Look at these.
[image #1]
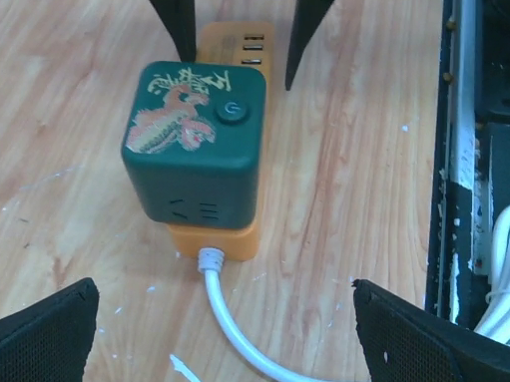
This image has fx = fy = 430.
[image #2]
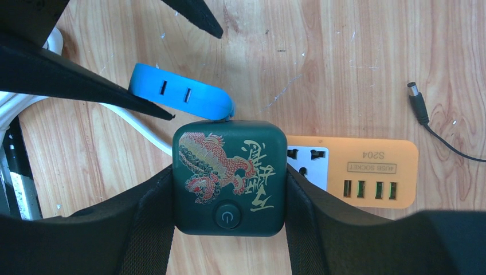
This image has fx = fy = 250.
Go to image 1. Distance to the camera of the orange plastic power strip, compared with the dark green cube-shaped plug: farther.
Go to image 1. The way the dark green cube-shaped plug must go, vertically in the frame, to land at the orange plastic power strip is up.
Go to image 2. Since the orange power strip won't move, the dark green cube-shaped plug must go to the right in the image to meet it.
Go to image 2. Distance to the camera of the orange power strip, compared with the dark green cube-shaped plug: farther.
